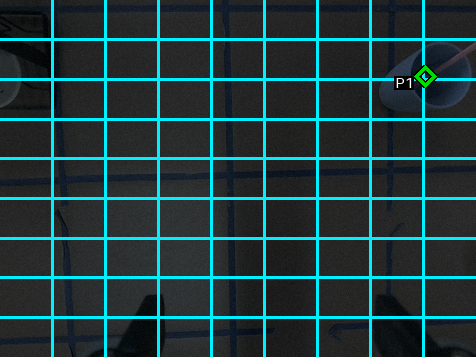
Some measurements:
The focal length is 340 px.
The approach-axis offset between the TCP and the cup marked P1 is 32.6 cm.
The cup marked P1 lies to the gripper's right.
